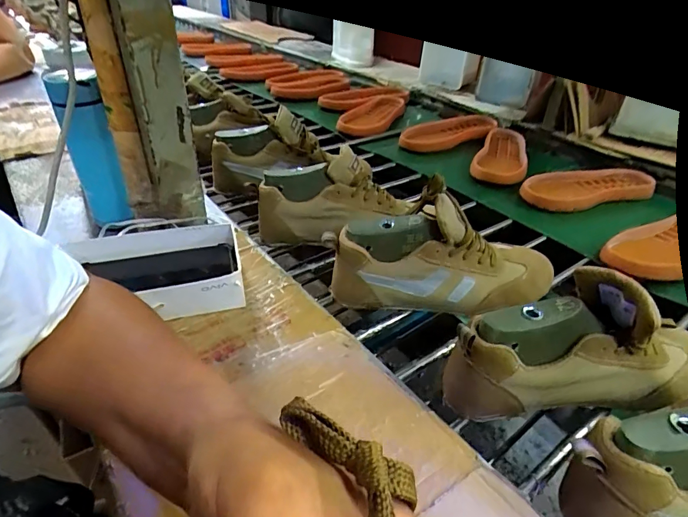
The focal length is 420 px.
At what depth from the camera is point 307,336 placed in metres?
0.444

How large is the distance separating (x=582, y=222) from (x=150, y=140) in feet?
2.466

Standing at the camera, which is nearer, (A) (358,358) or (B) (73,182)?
(A) (358,358)

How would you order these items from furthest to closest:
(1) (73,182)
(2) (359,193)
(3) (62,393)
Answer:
(1) (73,182) → (2) (359,193) → (3) (62,393)

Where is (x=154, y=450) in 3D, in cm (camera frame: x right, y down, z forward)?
(-9.1, 9.2, 20.2)

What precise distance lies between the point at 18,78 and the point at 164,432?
124.6cm

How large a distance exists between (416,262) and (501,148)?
2.160 feet

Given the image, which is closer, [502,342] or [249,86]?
[502,342]

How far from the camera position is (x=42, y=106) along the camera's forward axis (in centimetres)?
91.7

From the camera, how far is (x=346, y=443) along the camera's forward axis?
0.531 ft

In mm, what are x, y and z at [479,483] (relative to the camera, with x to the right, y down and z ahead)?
(102, 168, 315)

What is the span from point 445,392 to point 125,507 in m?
0.286

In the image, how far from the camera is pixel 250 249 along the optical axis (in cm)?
56.1

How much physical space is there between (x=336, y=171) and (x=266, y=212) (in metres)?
0.118

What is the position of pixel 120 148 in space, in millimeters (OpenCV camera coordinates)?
(-257, -127, 485)

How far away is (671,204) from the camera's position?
856 mm

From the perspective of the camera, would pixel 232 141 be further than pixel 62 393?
Yes

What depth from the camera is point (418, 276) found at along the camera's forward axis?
0.491 metres

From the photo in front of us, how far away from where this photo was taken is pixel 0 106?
94.3 cm

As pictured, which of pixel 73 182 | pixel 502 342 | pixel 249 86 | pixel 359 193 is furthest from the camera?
pixel 249 86

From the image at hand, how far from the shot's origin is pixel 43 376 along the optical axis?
25.6 centimetres

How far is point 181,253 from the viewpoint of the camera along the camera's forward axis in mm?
510

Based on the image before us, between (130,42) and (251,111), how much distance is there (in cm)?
39.9
